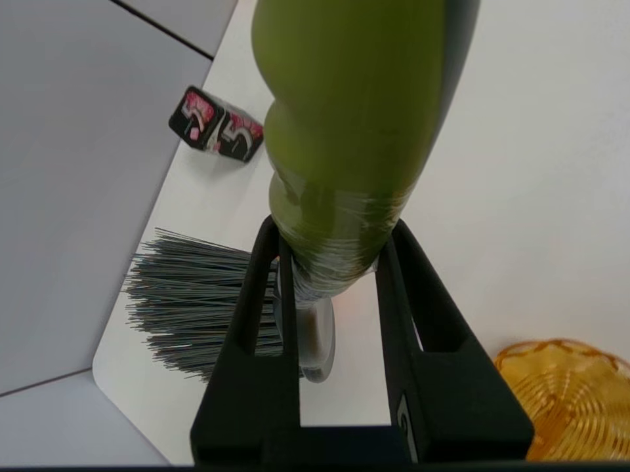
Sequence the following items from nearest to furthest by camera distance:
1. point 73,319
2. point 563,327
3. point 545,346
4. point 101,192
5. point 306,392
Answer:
point 545,346 < point 563,327 < point 306,392 < point 101,192 < point 73,319

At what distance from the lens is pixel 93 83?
0.38 metres

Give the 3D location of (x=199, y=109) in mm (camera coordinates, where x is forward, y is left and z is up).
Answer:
(371, 102, 111)

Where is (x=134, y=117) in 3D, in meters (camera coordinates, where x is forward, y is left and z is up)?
(0.425, 0.184, 0.120)

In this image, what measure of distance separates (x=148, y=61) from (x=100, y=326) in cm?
32.4

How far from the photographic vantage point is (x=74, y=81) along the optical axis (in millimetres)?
365

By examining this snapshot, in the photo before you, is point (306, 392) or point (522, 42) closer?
point (522, 42)

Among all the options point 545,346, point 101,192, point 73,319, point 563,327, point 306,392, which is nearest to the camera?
point 545,346

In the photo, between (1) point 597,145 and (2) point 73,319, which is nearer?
(1) point 597,145

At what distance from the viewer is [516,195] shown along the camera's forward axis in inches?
12.70

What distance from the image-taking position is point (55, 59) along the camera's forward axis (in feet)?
1.13

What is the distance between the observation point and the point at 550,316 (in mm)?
309

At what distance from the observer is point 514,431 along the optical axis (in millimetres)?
62

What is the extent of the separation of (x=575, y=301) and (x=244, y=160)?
12.17 inches

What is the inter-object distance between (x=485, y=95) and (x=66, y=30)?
34.2 centimetres

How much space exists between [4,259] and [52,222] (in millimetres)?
53

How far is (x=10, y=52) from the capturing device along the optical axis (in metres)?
0.32

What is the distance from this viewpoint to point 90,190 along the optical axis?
426 mm

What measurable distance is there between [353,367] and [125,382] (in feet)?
1.01

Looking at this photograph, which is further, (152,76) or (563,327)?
(152,76)

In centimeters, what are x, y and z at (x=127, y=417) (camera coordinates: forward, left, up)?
(50.3, 22.8, -22.2)

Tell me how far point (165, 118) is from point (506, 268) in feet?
1.21

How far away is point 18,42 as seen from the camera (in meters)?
0.32
